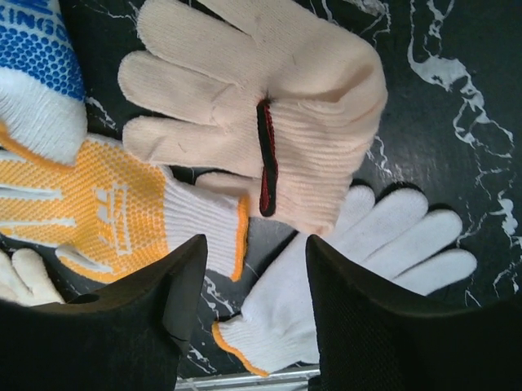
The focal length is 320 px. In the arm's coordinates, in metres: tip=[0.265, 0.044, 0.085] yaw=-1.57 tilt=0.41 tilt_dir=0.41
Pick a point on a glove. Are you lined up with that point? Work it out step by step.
Glove: pixel (276, 93)
Spot straight below the gripper: (270, 197)
Gap right in the image ≈ -0.001 m
Gap up in the image ≈ 0.056 m
Image right, in the arm's axes = (cos(yaw), sin(yaw)) = (cos(-1.57), sin(-1.57)) = (0.001, -1.000)
Image up, in the arm's axes = (-sin(yaw), cos(yaw)) = (1.000, 0.001)
Move = gap right × image right + gap up × image up = -0.001 × (0.001, -1.000) + 0.056 × (1.000, 0.001) = (0.056, 0.001) m
New position = tip + move = (0.265, 0.044) + (0.056, 0.001) = (0.321, 0.045) m
Distance to move = √(0.056² + 0.001²) = 0.056 m
Lined up (within 0.02 m)? 0.056 ≥ 0.02, so no
